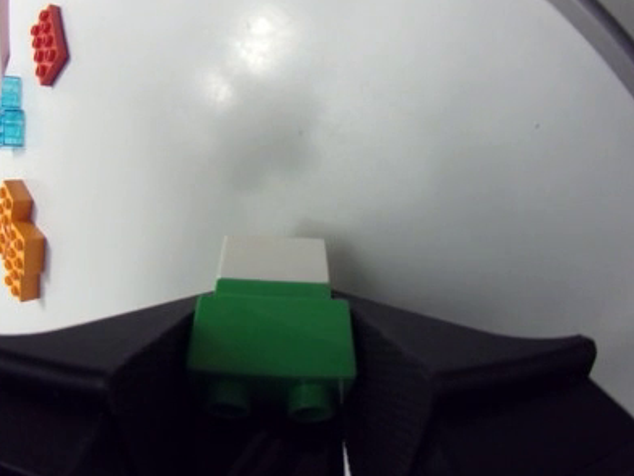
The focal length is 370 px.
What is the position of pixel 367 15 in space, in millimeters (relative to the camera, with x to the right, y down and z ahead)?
(20, -76, 110)

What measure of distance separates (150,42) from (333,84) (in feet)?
0.335

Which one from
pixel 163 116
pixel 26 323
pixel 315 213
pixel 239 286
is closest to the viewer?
pixel 239 286

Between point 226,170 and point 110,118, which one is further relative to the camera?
point 110,118

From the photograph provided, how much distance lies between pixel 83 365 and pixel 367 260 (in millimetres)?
100

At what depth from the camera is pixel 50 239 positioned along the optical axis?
212 mm

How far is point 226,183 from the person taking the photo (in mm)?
143

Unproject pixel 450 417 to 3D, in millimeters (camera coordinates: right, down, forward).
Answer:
(18, 24, 42)

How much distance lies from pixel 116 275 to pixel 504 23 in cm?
21.4

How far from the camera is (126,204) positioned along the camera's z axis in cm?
17.0

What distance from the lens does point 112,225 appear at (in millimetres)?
177

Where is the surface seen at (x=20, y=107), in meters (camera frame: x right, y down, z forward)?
(-0.247, -0.105, 0.218)

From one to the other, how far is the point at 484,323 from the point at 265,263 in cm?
7.5

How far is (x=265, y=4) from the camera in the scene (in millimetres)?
124

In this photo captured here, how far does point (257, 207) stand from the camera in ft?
0.456

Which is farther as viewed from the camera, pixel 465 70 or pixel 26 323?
pixel 26 323

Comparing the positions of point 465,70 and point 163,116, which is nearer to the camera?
point 465,70

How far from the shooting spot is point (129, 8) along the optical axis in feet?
0.502

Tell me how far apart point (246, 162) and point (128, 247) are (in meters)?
0.087

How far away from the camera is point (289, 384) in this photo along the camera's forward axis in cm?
7.3

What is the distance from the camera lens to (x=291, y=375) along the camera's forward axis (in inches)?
2.80

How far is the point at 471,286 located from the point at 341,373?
6.1cm

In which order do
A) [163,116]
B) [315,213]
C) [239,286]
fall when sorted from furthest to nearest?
[163,116] → [315,213] → [239,286]
